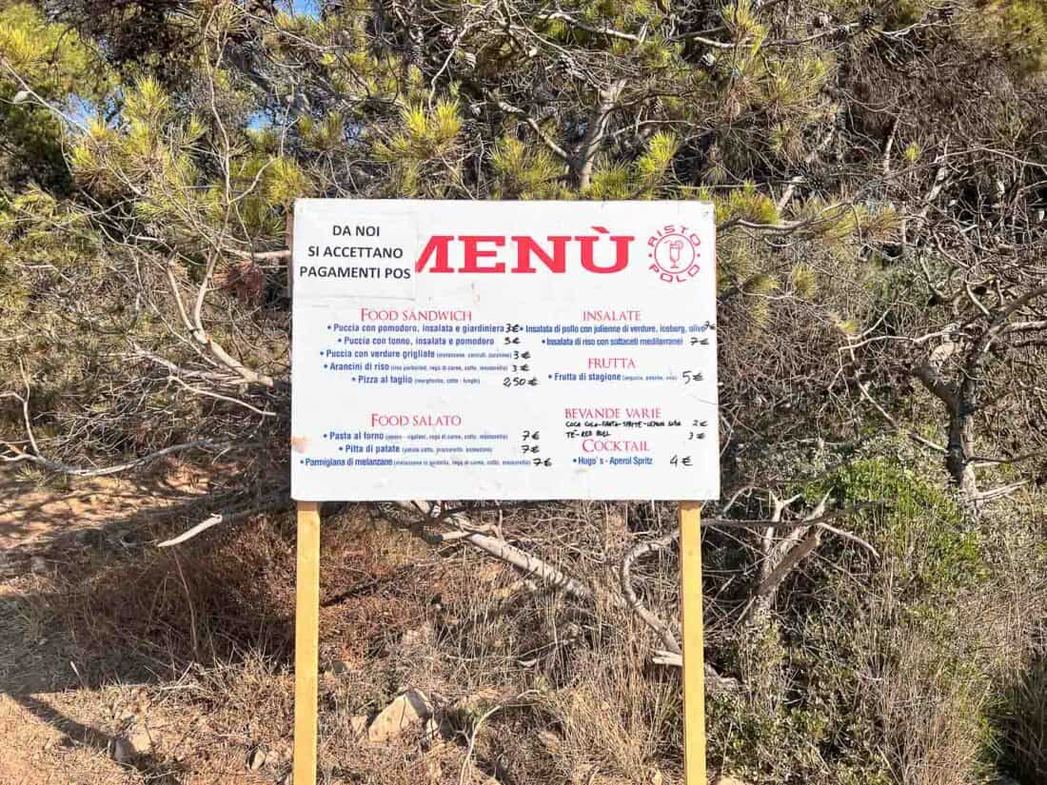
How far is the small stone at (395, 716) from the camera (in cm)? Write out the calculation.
Opposite edges: (366, 733), (429, 700)
Physical span ~ 32.4 cm
Span in the image = sqrt((429 - 366)**2 + (733 - 700)**2) = 71 px
Focal length ~ 780 px
Depth = focal length * physical span / span in the image = 780 * 32.4 / 71 = 355.9 cm
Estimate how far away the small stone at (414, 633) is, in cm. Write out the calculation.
Opposite edges: (400, 642), (432, 629)
Physical span ~ 18.3 cm
Span in the image = sqrt((432 - 400)**2 + (642 - 629)**2) = 35 px
Depth = focal length * physical span / span in the image = 780 * 18.3 / 35 = 407.8 cm
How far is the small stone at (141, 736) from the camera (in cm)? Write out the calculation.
Opposite edges: (134, 725), (149, 753)
Physical span ~ 14.4 cm
Span in the image = sqrt((149 - 134)**2 + (753 - 725)**2) = 32 px
Depth = focal length * physical span / span in the image = 780 * 14.4 / 32 = 351.0 cm
